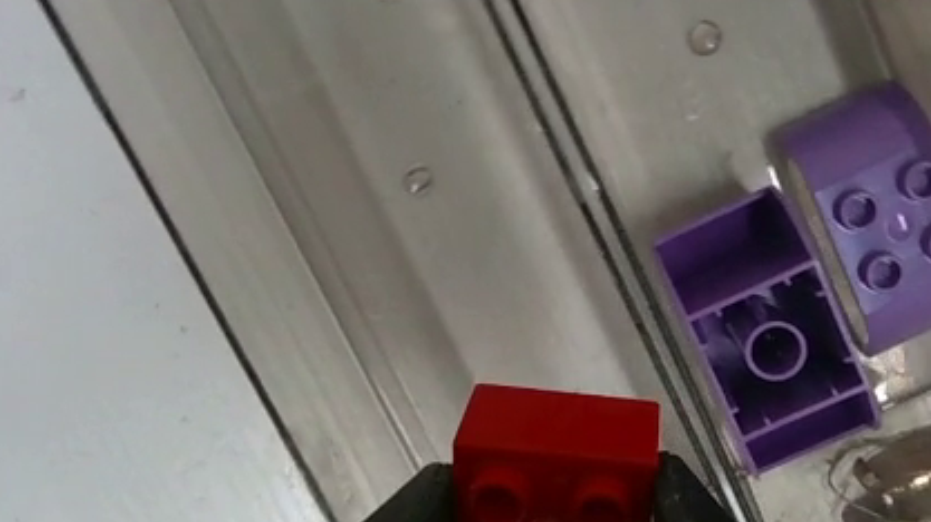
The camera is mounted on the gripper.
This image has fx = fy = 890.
Working rightmost-first in the camera view, which should be grasped before the other, the purple lego at (744, 275) or the red lego at (554, 469)?
[A] the purple lego [B] the red lego
Answer: [A] the purple lego
If x increases rightward in the image, is the image x of the red lego at (554, 469) minus the image x of the purple lego at (744, 275) positive or negative?
[A] negative [B] positive
Answer: [A] negative
If a fog effect that thickens with distance were added to this image, which of the red lego at (554, 469) or the purple lego at (744, 275) would look more washed out?
[A] the red lego [B] the purple lego
Answer: [B] the purple lego
